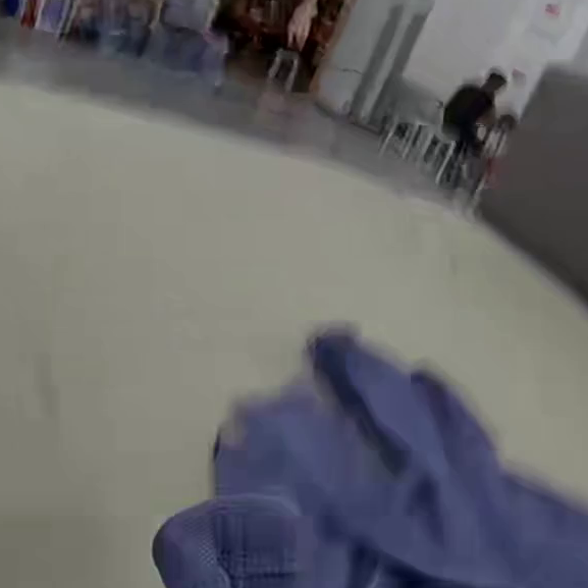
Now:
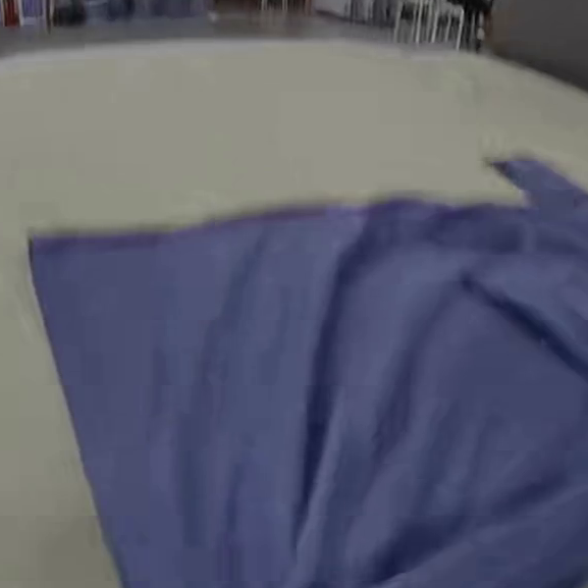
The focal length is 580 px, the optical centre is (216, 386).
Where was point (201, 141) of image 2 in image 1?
[178, 269]
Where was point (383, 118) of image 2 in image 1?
[359, 282]
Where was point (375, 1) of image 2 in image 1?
[375, 107]
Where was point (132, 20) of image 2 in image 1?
[142, 59]
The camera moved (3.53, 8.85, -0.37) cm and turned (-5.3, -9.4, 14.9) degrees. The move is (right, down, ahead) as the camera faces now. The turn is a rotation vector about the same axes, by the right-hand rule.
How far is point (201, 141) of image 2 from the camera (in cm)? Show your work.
Same point in image 1: (178, 269)
Lens distortion: too large to triangulate
Depth by eye ~ 58.5 cm
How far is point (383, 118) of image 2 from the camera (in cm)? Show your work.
Same point in image 1: (359, 282)
Lens distortion: too large to triangulate
Depth by eye ~ 68.5 cm
